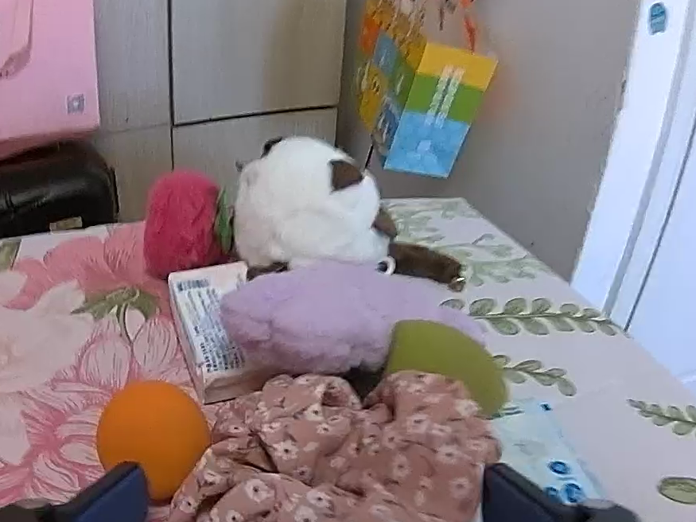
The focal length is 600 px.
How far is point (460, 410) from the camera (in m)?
0.161
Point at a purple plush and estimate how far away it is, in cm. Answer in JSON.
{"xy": [325, 317], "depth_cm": 20.7}
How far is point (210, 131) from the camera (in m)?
1.042
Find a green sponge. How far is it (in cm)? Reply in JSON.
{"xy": [422, 345], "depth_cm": 20.3}
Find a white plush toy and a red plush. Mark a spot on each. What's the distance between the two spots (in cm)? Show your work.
White plush toy: at (308, 205), depth: about 27.3 cm
Red plush: at (180, 237), depth: about 29.5 cm
Offset across the image: about 6.6 cm
Depth offset = 29.5 - 27.3 = 2.2 cm
Distance = sqrt(offset across the image^2 + depth offset^2) = sqrt(6.6^2 + 2.2^2) = 7.0 cm
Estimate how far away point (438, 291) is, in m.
0.328
